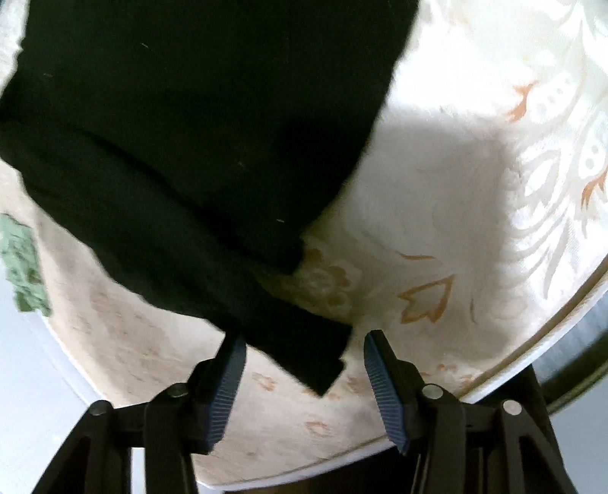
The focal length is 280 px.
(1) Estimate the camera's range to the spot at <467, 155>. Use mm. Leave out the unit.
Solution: 94
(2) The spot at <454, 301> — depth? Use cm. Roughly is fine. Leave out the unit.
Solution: 12
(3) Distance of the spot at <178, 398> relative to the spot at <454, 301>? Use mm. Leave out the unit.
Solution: 121
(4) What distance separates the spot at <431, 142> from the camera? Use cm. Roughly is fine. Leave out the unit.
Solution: 10
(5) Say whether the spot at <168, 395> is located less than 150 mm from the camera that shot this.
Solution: Yes.
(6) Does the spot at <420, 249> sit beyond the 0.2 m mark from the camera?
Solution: No.
